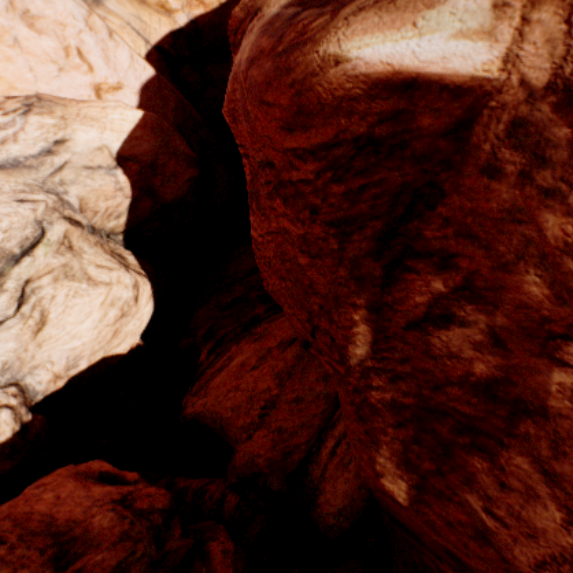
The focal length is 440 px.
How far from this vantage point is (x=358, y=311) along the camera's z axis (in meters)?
5.91

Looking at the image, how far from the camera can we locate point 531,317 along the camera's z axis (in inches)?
167

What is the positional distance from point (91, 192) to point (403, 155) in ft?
28.7

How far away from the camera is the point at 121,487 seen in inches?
342

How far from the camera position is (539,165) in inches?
145

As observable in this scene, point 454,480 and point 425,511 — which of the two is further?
point 425,511

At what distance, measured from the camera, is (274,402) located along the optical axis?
1299 cm

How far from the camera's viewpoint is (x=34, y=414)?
387 inches

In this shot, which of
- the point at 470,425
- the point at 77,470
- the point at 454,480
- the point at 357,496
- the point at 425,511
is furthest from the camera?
the point at 357,496

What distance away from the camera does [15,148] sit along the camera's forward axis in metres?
9.60

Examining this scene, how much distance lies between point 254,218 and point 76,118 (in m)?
5.97

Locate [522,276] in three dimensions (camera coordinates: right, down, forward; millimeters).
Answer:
(2106, -122, 4065)

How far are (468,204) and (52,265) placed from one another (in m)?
8.97

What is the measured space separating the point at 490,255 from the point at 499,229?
28 centimetres

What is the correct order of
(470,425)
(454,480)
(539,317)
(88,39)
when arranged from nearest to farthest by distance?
(539,317), (470,425), (454,480), (88,39)

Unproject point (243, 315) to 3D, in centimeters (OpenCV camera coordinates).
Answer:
(-153, 92, 1533)

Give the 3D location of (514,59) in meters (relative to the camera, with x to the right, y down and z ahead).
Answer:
(1.96, -1.97, 3.68)

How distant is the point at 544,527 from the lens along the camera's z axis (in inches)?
200

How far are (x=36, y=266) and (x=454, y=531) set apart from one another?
29.6ft

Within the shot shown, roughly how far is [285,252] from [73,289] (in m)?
5.89

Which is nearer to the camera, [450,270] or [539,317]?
[539,317]

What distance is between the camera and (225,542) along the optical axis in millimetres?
8616

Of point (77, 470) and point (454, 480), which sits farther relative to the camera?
point (77, 470)
